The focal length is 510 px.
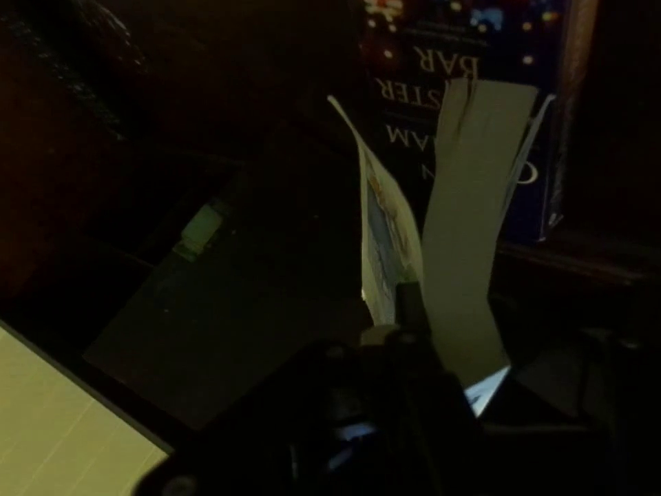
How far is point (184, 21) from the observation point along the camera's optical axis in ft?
1.357

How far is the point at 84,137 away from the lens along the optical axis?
60.4cm

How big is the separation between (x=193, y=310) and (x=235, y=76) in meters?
0.205

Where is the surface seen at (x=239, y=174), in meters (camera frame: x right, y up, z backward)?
(-0.071, 0.058, -0.408)

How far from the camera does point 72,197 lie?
2.003 feet

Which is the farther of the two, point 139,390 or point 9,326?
point 9,326

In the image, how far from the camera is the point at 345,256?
1.195 feet

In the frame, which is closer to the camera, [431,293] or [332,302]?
[431,293]

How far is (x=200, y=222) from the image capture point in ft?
1.246

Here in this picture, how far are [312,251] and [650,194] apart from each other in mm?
221

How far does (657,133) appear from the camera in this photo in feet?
0.847

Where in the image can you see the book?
(466, 207)

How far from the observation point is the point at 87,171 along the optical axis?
616 millimetres

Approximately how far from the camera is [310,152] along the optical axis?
0.419 meters

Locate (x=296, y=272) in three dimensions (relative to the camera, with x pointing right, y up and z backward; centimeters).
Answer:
(-2.4, -1.7, -36.0)

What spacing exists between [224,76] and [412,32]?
240 mm

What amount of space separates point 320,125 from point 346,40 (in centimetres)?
9.9

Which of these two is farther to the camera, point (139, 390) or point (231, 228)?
point (231, 228)
